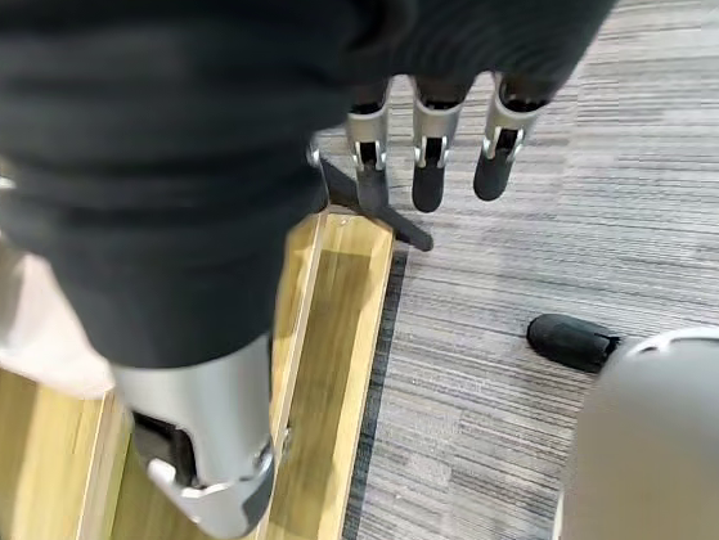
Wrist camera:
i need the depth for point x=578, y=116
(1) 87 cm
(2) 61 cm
(2)
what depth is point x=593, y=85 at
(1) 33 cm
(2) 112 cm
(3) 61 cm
(3)
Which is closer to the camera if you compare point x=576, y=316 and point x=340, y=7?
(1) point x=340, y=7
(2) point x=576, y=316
(1)
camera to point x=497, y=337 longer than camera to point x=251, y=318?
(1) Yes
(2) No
(1)
